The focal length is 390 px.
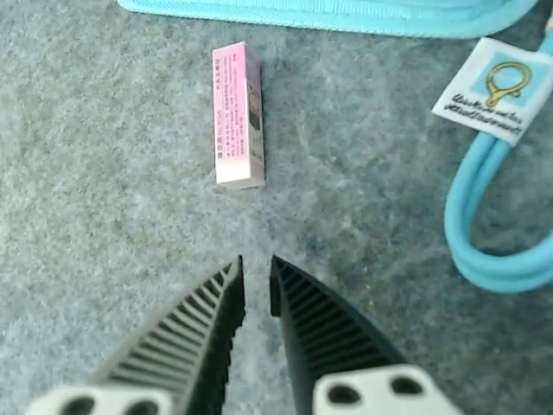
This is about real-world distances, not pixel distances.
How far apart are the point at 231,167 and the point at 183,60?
0.219ft

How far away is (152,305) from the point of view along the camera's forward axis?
0.168 metres

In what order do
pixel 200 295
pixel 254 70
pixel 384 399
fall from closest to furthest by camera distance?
pixel 384 399
pixel 200 295
pixel 254 70

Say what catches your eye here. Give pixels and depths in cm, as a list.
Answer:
- pink eraser (238,115): 15.0 cm

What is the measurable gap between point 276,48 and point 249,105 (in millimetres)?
31

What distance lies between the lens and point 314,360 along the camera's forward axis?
0.088m

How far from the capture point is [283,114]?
157mm

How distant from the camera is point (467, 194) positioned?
0.125 meters

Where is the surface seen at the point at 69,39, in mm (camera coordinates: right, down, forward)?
(-112, -93, 212)

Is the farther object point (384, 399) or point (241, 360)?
point (241, 360)

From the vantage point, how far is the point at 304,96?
0.155 meters

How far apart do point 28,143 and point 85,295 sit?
93 millimetres

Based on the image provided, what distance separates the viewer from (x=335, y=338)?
0.307ft

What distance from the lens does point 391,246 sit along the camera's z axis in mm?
136

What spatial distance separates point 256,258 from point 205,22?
0.111 meters

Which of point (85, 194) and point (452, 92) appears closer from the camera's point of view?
point (452, 92)

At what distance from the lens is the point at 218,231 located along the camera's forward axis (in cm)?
16.1

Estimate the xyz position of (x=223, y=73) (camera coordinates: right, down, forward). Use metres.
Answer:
(-0.021, -0.054, 0.155)
